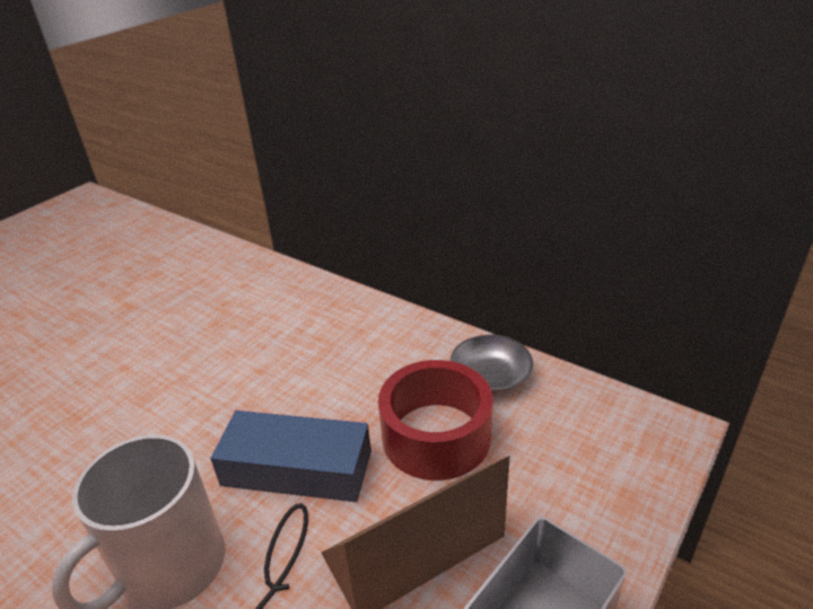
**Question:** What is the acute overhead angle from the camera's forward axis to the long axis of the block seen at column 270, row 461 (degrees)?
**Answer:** 78

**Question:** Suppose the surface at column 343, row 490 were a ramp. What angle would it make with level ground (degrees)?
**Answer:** 90

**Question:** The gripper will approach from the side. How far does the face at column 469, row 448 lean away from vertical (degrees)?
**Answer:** 0

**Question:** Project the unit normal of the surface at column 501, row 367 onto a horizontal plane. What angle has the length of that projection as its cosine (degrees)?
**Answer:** 89

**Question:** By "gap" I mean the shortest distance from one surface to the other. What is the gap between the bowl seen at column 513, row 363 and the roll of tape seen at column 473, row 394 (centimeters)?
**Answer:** 0.6

